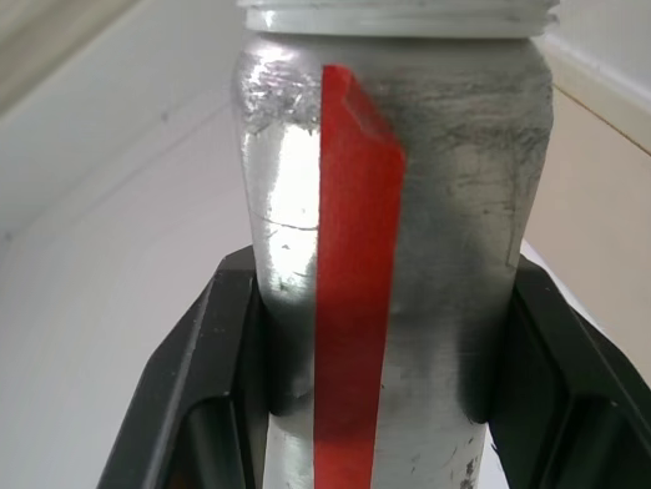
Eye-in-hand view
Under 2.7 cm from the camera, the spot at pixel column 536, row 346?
Nope
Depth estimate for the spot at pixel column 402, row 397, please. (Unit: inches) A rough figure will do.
Looks like 3 in.
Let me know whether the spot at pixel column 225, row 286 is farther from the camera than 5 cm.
Yep
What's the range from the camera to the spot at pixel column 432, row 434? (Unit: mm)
78 mm or so.
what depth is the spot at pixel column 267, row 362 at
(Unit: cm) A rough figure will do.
Roughly 8 cm from the viewpoint.
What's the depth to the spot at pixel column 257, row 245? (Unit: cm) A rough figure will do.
7 cm, roughly.
